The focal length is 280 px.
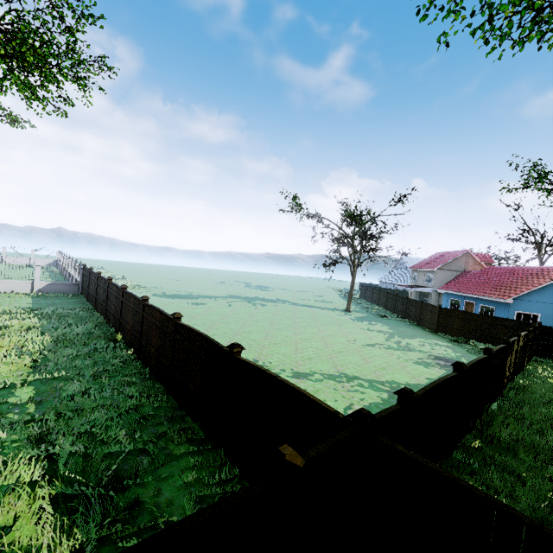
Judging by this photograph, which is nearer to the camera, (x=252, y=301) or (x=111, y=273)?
(x=252, y=301)

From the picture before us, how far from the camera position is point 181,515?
4730 millimetres

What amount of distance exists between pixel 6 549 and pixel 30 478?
5.52 ft

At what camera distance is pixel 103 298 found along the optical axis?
16.8 m

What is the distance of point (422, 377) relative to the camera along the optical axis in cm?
1291

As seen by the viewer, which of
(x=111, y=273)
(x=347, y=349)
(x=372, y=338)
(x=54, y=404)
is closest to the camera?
(x=54, y=404)

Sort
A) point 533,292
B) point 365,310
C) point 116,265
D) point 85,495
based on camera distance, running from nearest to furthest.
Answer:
point 85,495 → point 533,292 → point 365,310 → point 116,265

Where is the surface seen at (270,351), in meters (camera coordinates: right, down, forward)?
(-0.29, 3.82, 14.12)

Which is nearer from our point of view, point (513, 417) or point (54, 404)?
point (54, 404)

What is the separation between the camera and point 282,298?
126 feet

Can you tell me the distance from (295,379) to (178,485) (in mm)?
6180

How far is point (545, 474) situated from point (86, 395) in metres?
12.2

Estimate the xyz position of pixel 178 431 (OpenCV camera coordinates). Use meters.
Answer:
(-2.46, 3.89, 6.94)

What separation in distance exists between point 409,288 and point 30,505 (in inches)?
1715

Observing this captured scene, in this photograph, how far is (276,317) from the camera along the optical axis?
911 inches

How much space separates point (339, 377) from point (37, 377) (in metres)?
10.7

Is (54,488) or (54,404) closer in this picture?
(54,488)

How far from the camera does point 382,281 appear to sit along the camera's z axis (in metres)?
66.8

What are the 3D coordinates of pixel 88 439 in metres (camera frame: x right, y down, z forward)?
(-4.17, 3.62, 6.14)

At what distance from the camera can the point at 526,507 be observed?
5.64 metres

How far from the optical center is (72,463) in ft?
18.3

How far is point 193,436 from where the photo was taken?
6723 mm

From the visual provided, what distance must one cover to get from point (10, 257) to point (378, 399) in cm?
5402
